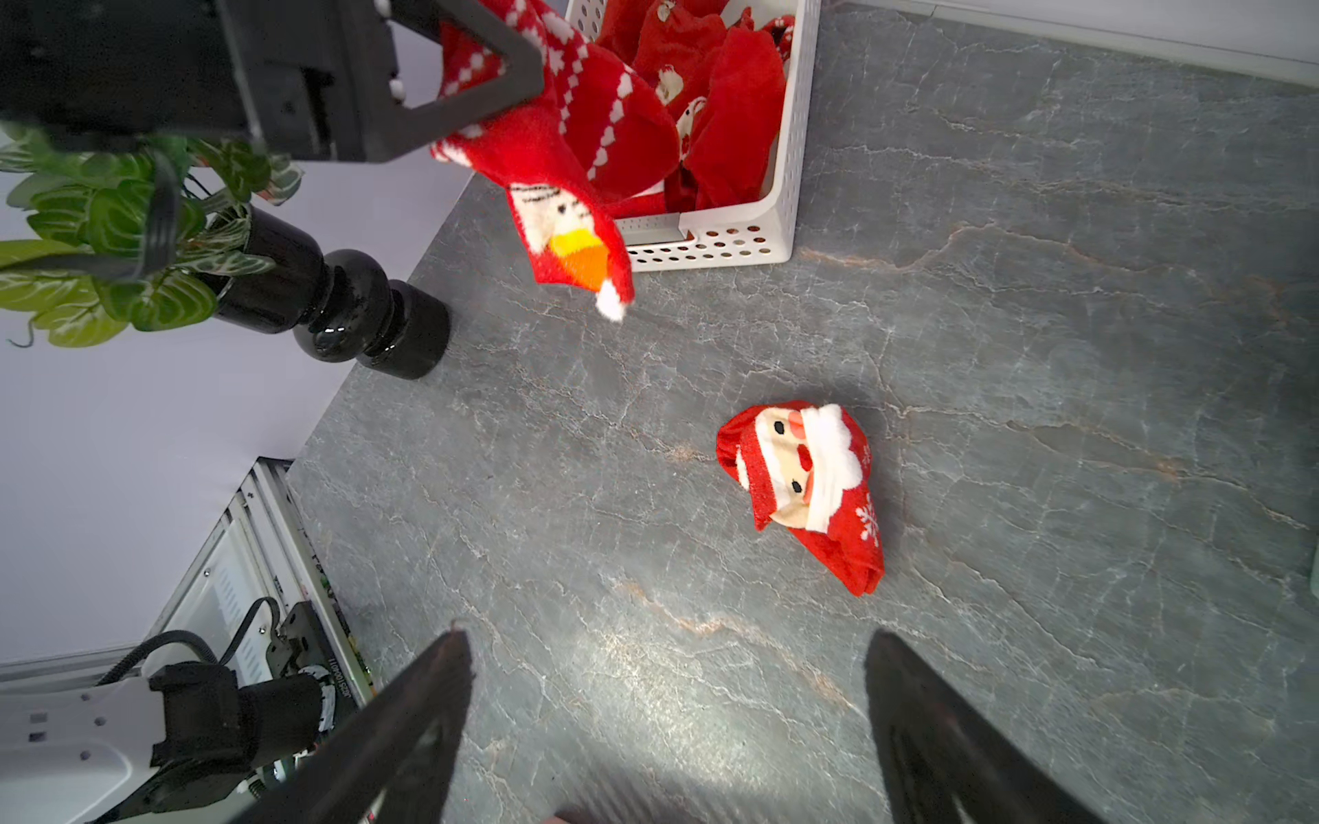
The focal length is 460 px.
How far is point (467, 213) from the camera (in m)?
0.530
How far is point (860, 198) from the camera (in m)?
0.338
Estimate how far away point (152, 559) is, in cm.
58.0
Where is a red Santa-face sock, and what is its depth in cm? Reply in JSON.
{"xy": [794, 450], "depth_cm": 28.1}
